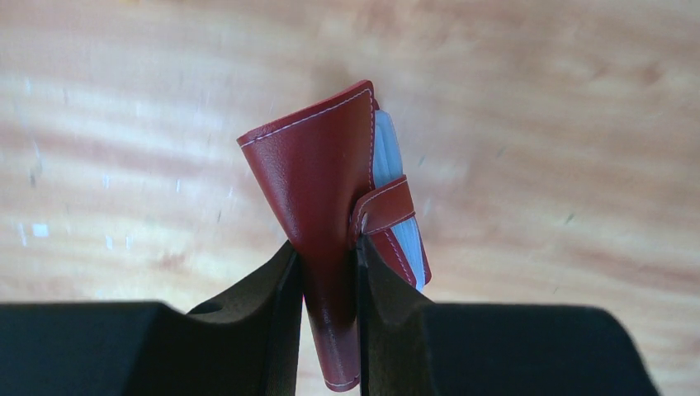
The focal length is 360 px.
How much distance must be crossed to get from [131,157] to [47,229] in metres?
0.072

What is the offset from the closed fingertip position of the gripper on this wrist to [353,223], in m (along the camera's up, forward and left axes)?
(0.009, -0.016, -0.009)

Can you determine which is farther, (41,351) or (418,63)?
(418,63)

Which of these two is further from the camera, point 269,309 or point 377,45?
point 377,45

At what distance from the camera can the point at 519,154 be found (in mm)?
201

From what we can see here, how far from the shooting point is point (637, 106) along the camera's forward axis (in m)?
0.194

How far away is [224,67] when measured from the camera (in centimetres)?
17.6

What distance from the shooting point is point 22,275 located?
0.216m

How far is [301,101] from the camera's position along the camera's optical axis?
0.604 feet

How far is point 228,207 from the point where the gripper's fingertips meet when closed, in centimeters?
8.5

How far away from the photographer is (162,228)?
0.683ft

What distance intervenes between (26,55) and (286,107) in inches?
4.96

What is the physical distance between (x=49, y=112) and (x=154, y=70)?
6.0 centimetres

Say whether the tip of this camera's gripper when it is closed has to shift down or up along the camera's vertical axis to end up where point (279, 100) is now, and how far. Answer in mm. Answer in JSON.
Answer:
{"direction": "up", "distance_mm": 69}

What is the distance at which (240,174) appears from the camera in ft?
0.649

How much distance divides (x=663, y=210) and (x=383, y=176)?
0.641 feet

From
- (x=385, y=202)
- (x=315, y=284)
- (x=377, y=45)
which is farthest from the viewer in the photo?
(x=377, y=45)

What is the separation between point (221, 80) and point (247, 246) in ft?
0.315

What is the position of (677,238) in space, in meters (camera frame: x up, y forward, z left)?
(-0.027, 0.228, -0.214)

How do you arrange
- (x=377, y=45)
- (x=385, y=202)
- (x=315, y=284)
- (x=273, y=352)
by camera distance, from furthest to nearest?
1. (x=377, y=45)
2. (x=385, y=202)
3. (x=315, y=284)
4. (x=273, y=352)

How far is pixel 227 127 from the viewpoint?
0.188 meters

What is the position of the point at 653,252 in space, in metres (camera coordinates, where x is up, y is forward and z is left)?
(-0.037, 0.231, -0.201)

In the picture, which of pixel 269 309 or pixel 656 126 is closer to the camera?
pixel 269 309

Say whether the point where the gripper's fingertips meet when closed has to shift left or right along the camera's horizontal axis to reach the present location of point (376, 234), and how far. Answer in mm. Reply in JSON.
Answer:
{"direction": "right", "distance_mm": 18}

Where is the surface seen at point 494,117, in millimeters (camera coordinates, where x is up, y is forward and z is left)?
(43, 193, -80)

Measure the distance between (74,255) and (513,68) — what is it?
0.894 ft

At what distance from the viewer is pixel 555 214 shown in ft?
0.712
